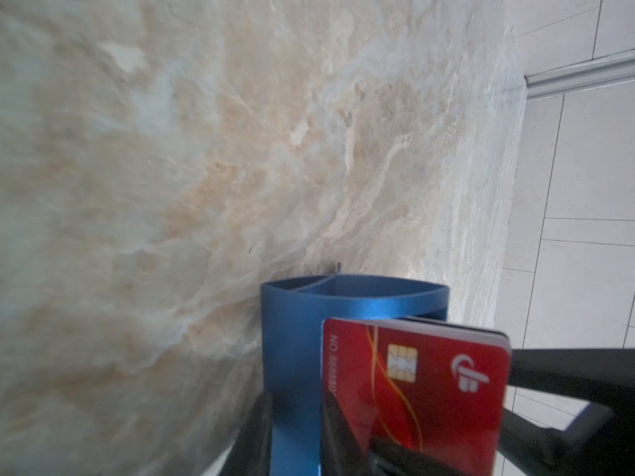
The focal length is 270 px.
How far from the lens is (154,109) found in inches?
2.39

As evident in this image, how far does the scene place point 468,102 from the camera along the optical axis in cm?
25.7

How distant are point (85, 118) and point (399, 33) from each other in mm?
151

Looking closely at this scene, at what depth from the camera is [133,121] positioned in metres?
0.058

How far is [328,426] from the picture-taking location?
0.073m

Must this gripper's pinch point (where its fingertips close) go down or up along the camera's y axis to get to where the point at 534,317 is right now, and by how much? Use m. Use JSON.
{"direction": "down", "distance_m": 0.093}

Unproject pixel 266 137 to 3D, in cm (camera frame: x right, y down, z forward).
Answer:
(-1.7, -3.0, 8.6)

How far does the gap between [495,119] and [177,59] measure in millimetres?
388

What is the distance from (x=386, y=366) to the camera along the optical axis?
3.26 inches

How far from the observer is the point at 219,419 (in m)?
0.079

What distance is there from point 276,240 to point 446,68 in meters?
0.189

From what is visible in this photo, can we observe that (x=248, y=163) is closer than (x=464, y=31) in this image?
Yes

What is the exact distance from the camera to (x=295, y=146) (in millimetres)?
97

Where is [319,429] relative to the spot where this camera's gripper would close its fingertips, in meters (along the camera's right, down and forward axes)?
(0.010, 0.003, -0.007)

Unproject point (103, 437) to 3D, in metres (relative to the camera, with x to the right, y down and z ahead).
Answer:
(-0.050, 0.043, 0.055)

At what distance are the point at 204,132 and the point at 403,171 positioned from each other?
5.03 inches

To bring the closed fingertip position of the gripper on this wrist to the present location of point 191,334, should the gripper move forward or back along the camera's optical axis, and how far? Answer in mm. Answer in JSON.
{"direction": "back", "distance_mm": 20}

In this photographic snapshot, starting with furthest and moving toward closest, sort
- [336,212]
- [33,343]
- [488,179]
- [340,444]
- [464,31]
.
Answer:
1. [488,179]
2. [464,31]
3. [336,212]
4. [340,444]
5. [33,343]

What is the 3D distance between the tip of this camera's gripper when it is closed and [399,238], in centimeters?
11.6

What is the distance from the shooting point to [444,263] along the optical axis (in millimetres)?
256

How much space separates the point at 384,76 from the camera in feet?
0.457

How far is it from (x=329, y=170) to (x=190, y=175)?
60 mm

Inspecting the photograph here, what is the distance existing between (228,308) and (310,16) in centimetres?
9.7

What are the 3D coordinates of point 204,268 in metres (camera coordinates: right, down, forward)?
(-0.032, 0.008, 0.073)

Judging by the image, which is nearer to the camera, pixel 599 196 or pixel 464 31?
pixel 464 31

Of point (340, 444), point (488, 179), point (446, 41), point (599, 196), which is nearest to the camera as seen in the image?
point (340, 444)

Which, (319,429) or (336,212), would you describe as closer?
(319,429)
